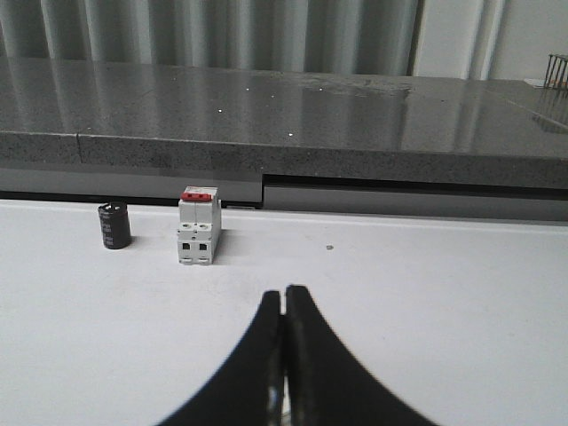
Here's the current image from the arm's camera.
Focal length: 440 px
Question: Range to the surface at [461, 157]? Round it. Reply in plain English.
Answer: The depth is 54 cm.

Question: From the camera's point of view, how much farther is the surface at [316, 233] than the surface at [282, 288]? Round it. Reply in plain English.
Answer: Around 10 cm, I think.

Question: Could you estimate how far the surface at [106, 294] is from the camera? Round it. Reply in plain English.
Answer: 42 cm.

Question: Is the surface at [98, 412] at a shallower depth than the surface at [329, 264]?
Answer: Yes.

Question: Can you tell if the surface at [129, 405] is more than 50 cm away from the camera?
Answer: No.

